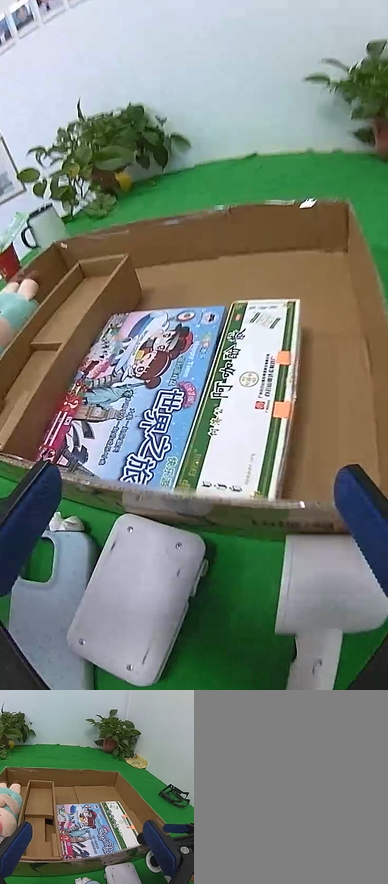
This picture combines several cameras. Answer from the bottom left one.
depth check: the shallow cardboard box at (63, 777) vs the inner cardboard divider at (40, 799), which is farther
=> I think the shallow cardboard box.
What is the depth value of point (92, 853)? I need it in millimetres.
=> Roughly 241 millimetres.
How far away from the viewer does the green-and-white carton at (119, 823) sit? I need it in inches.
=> Depth: 12.8 inches.
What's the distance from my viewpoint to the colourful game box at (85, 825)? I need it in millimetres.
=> Depth: 302 millimetres.
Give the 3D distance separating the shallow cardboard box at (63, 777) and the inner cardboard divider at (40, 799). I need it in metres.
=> About 0.166 metres, straight-line.
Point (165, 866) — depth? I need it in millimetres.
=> Its depth is about 65 millimetres.
